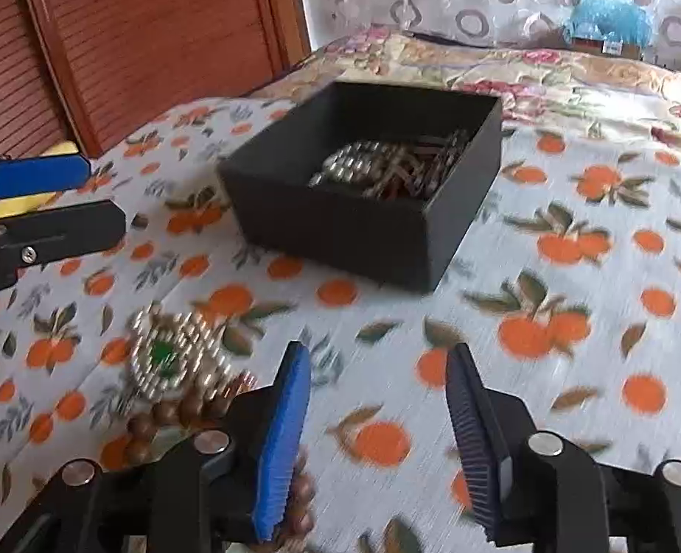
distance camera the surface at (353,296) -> 23.4 centimeters
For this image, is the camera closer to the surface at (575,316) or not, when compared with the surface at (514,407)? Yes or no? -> no
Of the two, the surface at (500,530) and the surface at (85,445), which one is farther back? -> the surface at (85,445)
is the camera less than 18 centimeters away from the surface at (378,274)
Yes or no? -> no
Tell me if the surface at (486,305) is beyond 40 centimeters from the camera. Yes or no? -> no
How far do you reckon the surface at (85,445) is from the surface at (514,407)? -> 20.5 centimeters
